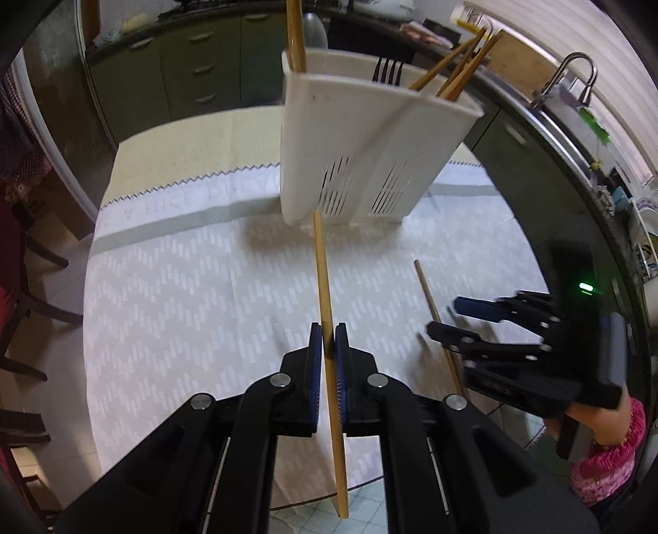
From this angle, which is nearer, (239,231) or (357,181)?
(357,181)

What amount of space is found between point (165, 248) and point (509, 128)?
35.58 inches

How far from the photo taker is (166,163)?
264mm

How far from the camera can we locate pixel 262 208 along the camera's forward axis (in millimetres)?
255

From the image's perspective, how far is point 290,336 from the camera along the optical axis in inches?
8.14

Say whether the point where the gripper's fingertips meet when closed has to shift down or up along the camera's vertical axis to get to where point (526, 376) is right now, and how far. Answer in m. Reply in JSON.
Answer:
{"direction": "down", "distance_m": 0.030}

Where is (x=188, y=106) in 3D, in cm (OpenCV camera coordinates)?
(-86.5, -102.7, 116.7)

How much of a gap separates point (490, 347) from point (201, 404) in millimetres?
175

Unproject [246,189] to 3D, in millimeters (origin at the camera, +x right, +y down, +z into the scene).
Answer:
(-89, -90, 263)

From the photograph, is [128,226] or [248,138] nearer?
[128,226]

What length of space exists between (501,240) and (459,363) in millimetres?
201

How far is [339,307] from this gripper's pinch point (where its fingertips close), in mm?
95

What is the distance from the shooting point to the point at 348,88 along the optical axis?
11.4cm

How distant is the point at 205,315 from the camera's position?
200 millimetres

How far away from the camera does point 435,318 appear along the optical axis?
0.234 metres

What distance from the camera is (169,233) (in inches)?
8.88

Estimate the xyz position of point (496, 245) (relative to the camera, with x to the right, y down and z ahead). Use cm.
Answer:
(23.9, -3.5, 29.8)

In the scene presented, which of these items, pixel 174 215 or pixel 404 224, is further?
pixel 404 224

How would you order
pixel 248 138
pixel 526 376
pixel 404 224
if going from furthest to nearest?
pixel 248 138 → pixel 404 224 → pixel 526 376

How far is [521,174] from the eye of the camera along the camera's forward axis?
589 mm

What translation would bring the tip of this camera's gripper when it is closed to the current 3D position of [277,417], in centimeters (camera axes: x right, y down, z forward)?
(-1.5, 1.1, -6.2)

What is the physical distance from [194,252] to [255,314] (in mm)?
88

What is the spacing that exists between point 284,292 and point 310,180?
3.88 inches

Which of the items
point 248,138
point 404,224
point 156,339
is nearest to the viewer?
point 156,339

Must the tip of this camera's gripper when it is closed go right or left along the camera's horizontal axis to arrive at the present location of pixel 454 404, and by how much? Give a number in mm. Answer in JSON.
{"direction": "right", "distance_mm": 41}

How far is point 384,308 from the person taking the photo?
23.2 cm
